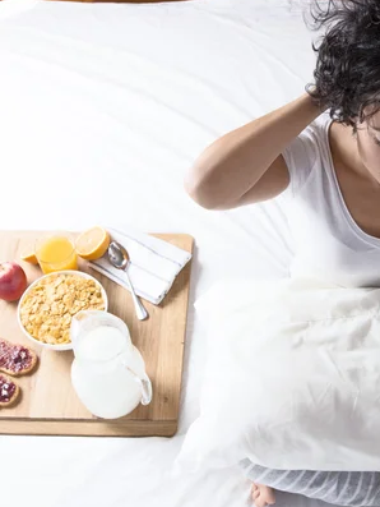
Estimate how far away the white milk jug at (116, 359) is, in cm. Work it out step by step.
Opposite edges: (106, 311), (106, 420)
Physical size across the view: about 15.6 cm
Size in pixels = 420 - 311 = 109 px
Focal length: about 840 px
Distance = focal length * physical size / size in pixels = 840 * 15.6 / 109 = 120.2 cm
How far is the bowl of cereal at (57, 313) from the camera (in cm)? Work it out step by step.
Opposite edges: (17, 310), (107, 310)
Physical size across the view: about 14.2 cm
Size in pixels = 107 - 17 = 90 px
Distance = focal length * physical size / size in pixels = 840 * 14.2 / 90 = 132.5 cm
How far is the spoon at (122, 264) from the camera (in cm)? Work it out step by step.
Opposite edges: (112, 239), (139, 320)
Physical size across the view: about 14.3 cm
Size in pixels = sqrt((139 - 112)^2 + (320 - 239)^2) = 85 px
Distance = focal length * physical size / size in pixels = 840 * 14.3 / 85 = 141.3 cm
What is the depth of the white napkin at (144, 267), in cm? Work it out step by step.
Opposite edges: (108, 230), (182, 269)
Physical size across the view: about 14.3 cm
Size in pixels = sqrt((182 - 108)^2 + (269 - 230)^2) = 84 px
Distance = focal length * physical size / size in pixels = 840 * 14.3 / 84 = 143.0 cm
